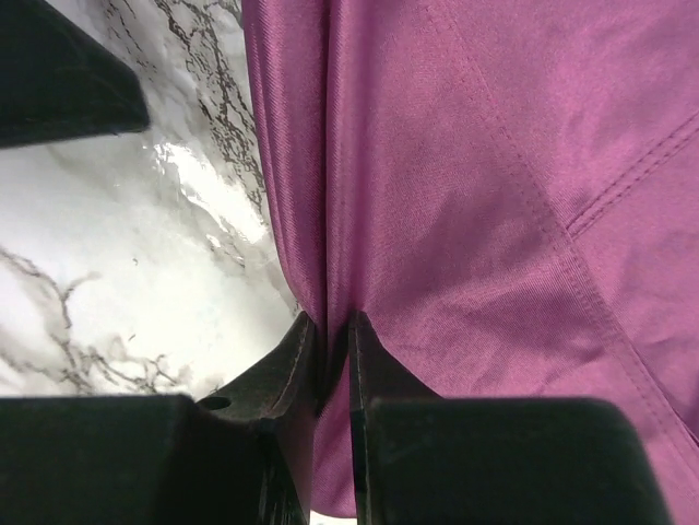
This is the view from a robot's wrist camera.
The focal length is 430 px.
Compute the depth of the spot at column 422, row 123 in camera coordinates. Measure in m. about 0.135 m
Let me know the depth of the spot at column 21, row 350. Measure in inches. about 6.6 in
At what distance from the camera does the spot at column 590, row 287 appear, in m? about 0.149 m
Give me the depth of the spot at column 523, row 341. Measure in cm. about 15.6 cm
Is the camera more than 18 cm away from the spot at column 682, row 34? no
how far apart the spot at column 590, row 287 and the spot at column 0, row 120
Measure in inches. about 6.6 in
